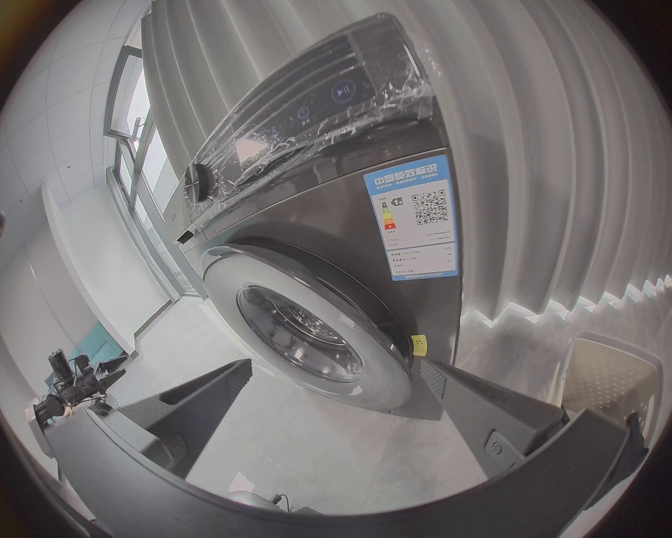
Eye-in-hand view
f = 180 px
pixel x=415, y=428 → the door at pixel x=308, y=335 length:
0.479 m
pixel x=461, y=360 to pixel x=246, y=297 straight line:
0.770 m
point-to-point distance pixel x=497, y=299–pixel x=501, y=225:
0.305 m
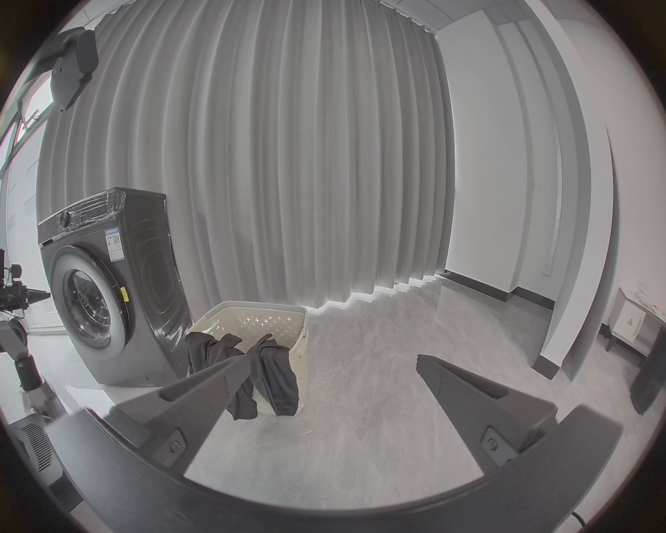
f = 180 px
pixel x=230, y=193 → the basket at pixel x=256, y=327 length:
0.733 m
pixel x=229, y=416 to pixel x=329, y=137 straight line:
1.481 m
point-to-point distance pixel x=334, y=188–pixel x=392, y=318:
0.929 m
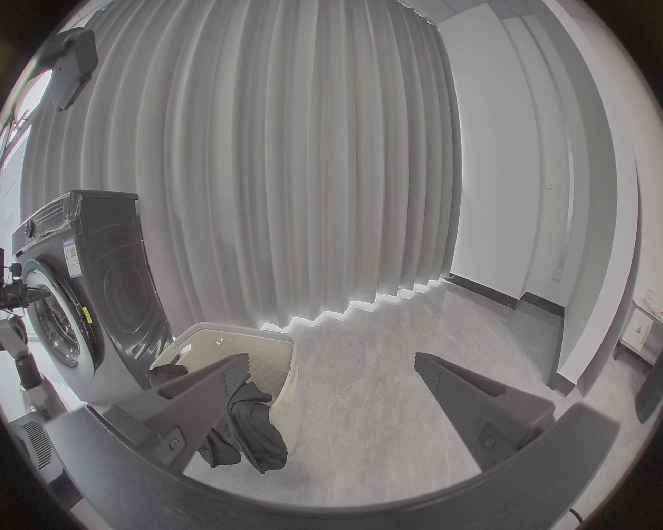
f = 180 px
pixel x=372, y=363 → the basket at pixel x=280, y=358 length:
0.478 m
pixel x=287, y=278 to pixel x=425, y=248 straight line:
1.118 m
point-to-point distance pixel x=236, y=327–pixel x=262, y=322:
0.520 m
